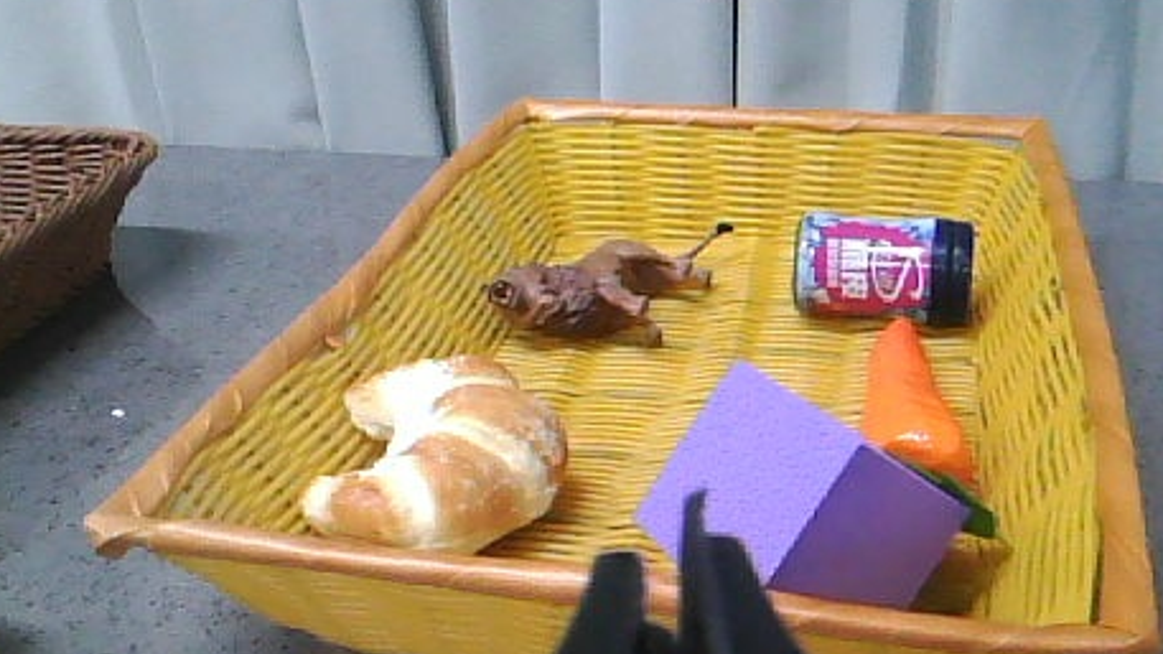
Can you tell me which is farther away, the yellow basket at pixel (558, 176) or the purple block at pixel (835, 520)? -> the yellow basket
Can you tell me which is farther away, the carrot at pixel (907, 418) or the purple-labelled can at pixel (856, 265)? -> the purple-labelled can
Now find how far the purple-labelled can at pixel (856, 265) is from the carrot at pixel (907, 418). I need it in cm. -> ~13.1 cm
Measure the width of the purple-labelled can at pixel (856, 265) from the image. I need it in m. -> ~0.042 m
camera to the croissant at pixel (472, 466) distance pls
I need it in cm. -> ~40.8 cm
